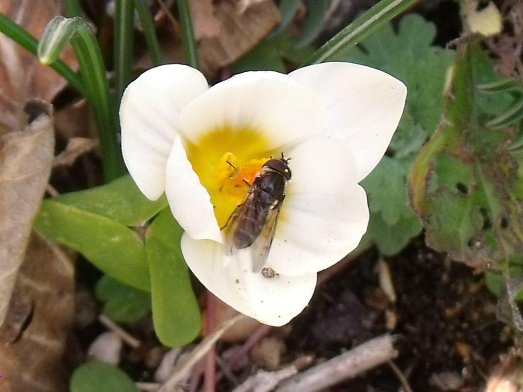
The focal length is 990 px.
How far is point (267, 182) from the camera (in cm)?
9.0
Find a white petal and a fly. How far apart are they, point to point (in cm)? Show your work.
White petal: at (255, 109), depth ≈ 8.8 cm
Fly: at (259, 213), depth ≈ 8.8 cm
Difference in the image plane ≈ 0.9 cm
Depth difference = 8.8 - 8.8 = 0.0 cm
Distance = √(difference in the image plane² + depth difference²) = √(0.9² + 0.0²) = 0.9 cm
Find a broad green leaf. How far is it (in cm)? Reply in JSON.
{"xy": [412, 125], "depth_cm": 11.0}
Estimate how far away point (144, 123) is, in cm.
8.3
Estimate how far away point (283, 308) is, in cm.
8.7
